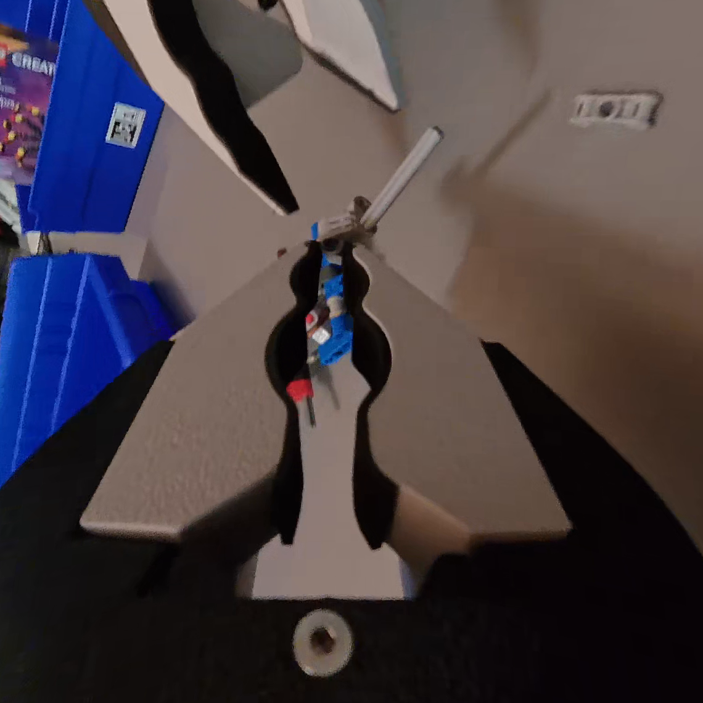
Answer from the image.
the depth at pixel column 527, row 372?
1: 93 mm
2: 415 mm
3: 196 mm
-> 1
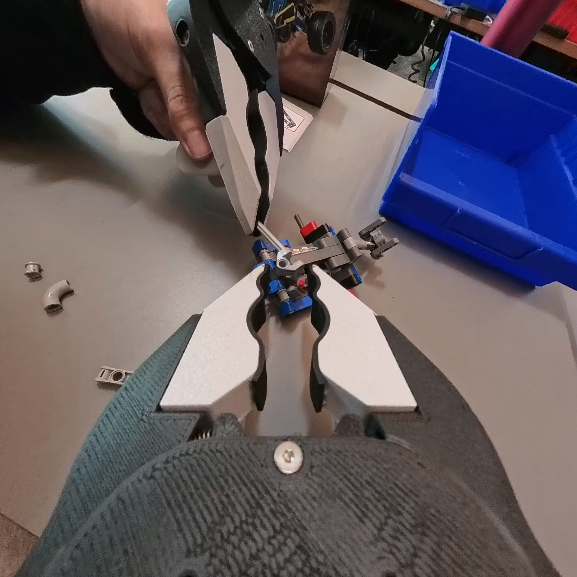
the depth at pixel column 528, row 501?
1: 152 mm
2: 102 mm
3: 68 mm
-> 1
